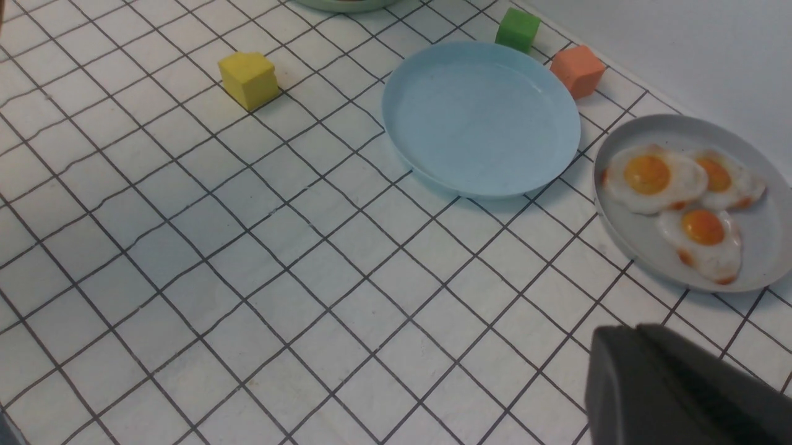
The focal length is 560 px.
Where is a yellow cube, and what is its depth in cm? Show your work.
Pixel: (245, 67)
Edges: (226, 90), (273, 66)
Apparent size = sqrt((273 - 226)**2 + (90 - 66)**2) = 53 px
Actual size ~ 5.1 cm
Distance from the camera = focal length * actual size / apparent size = 560 * 5.1 / 53 = 53.9 cm
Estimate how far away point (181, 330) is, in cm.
40.9
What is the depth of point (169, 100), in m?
0.518
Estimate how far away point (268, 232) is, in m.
0.458
